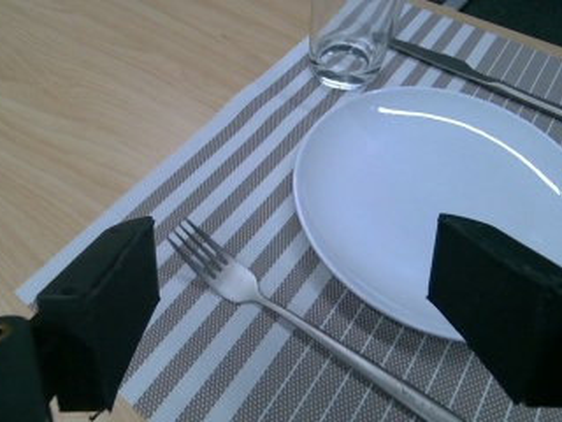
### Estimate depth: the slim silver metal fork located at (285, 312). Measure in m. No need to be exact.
The slim silver metal fork located at (285, 312) sits about 0.22 m away.

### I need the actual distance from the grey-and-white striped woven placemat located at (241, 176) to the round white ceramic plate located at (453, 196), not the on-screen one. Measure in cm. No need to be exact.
Straight line: 15 cm.

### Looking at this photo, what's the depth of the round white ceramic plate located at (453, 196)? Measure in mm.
I'd say 278 mm.

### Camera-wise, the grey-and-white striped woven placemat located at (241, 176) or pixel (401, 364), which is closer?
Pixel (401, 364), it seems.

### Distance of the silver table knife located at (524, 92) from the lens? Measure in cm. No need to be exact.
33 cm.

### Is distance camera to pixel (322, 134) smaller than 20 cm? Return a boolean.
False

